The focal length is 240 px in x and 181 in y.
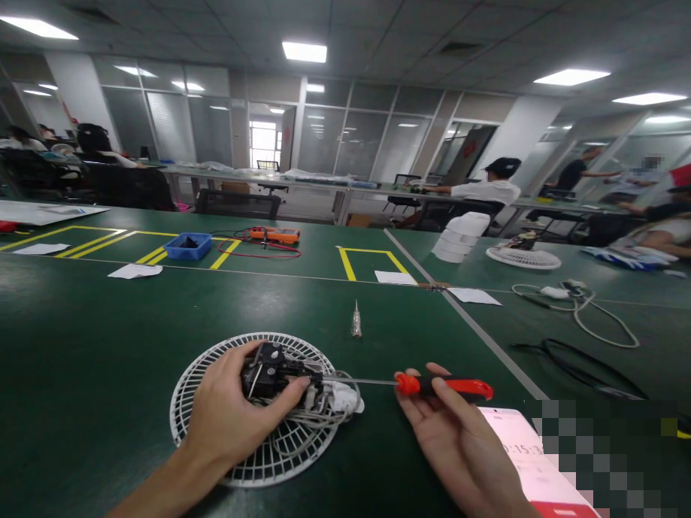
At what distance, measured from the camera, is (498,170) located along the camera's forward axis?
8.762 feet

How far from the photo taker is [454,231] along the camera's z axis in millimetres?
884

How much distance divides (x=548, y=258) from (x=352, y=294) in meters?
0.82

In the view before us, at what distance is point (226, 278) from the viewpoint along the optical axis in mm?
564

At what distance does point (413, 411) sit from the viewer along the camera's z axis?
28.8 cm

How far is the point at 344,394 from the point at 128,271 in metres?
0.60

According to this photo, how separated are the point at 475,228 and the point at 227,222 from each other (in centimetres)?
106.4

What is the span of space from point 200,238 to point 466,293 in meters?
0.81

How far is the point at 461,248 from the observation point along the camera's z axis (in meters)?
0.89

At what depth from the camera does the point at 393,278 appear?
707mm

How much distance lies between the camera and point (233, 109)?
4641 mm

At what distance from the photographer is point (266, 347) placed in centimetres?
26.3

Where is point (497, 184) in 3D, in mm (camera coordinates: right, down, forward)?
(1432, -955, 2658)

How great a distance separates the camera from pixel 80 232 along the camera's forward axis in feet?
2.42

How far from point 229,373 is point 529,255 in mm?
1119

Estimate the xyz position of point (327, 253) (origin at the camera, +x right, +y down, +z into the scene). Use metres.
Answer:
(-0.065, -0.026, 0.829)

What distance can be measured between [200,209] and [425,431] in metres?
1.31

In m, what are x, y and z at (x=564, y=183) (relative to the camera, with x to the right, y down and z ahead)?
(4.108, -1.919, 5.510)
